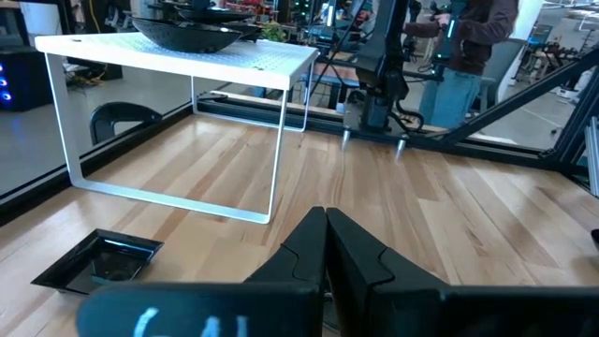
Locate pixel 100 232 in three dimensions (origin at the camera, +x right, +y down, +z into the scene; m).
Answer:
(-0.174, 0.053, 0.260)

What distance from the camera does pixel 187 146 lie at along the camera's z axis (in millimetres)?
470

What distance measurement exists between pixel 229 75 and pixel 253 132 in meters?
0.304

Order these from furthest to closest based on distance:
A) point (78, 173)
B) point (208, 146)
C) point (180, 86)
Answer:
1. point (180, 86)
2. point (208, 146)
3. point (78, 173)

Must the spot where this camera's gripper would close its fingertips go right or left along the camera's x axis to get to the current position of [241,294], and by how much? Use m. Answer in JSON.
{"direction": "left", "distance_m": 0.017}

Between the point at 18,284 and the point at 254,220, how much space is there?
190mm

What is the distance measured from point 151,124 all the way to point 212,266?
320 millimetres

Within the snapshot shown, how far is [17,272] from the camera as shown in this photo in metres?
0.228

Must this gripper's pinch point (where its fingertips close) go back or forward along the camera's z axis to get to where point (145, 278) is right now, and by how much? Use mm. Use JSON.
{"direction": "forward", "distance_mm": 130}

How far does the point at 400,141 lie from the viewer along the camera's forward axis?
1.900 ft

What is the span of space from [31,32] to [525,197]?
16.235ft

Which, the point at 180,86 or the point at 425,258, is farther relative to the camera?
the point at 180,86

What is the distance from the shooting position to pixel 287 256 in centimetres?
6.8

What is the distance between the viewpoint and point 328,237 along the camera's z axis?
85 mm

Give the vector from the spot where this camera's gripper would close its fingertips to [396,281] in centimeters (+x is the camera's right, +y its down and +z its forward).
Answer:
(0.8, 0.2, -5.1)

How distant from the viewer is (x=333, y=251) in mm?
86

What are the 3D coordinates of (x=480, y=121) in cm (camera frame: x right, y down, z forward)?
(34.1, -9.5, 57.2)

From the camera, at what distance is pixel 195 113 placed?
611mm

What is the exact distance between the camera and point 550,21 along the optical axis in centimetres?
342.9

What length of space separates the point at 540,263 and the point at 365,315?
363 millimetres

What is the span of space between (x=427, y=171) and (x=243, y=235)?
34.0 centimetres

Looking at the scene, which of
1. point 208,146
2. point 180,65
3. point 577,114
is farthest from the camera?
point 577,114

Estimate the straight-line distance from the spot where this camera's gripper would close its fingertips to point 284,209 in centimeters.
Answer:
24.8

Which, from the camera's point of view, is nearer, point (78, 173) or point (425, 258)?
point (425, 258)

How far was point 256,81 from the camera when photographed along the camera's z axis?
0.259 metres

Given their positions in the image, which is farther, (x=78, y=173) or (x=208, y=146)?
(x=208, y=146)

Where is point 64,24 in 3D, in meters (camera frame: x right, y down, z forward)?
(-2.789, -1.719, 3.522)
